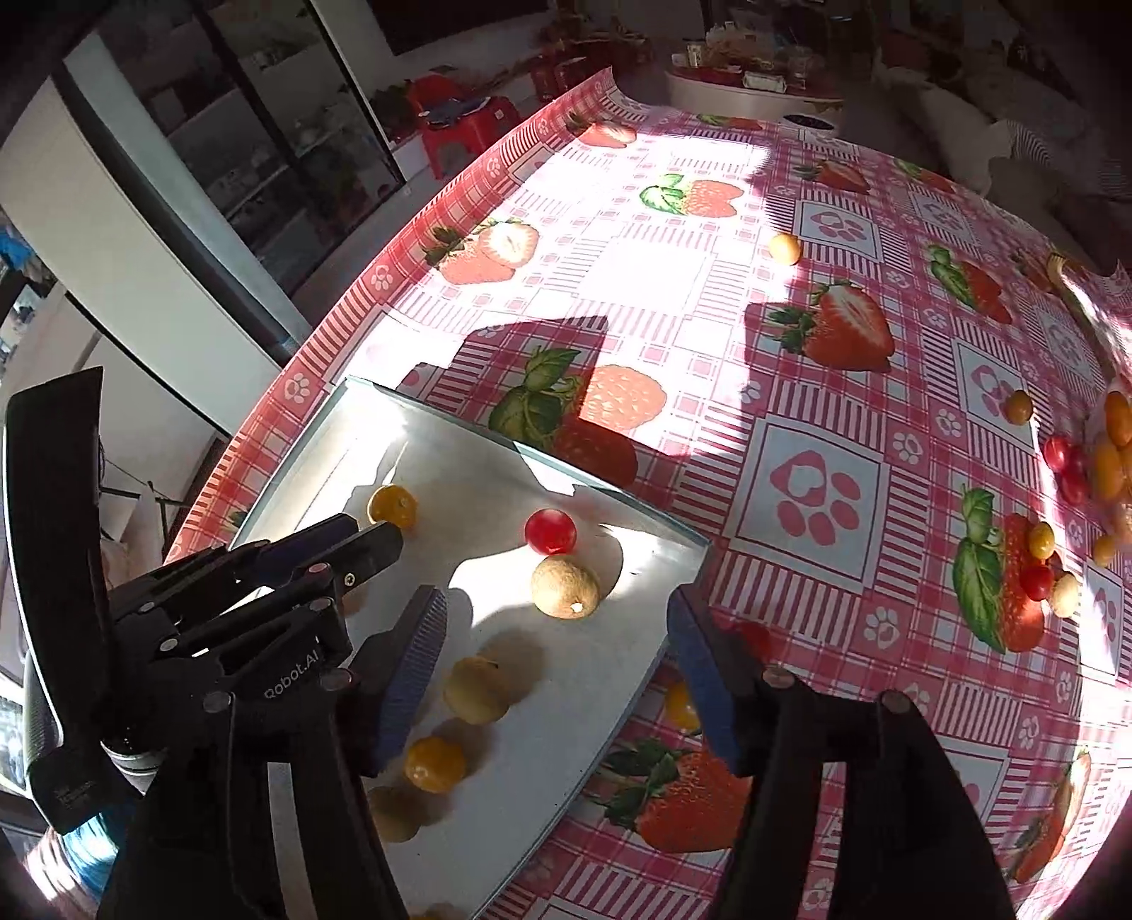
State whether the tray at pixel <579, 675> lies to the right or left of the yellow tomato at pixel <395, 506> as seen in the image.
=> right
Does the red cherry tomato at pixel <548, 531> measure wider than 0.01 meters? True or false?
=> True.
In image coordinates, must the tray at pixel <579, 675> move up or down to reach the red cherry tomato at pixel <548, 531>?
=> up
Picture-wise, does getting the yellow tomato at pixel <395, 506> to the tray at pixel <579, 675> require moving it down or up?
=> down
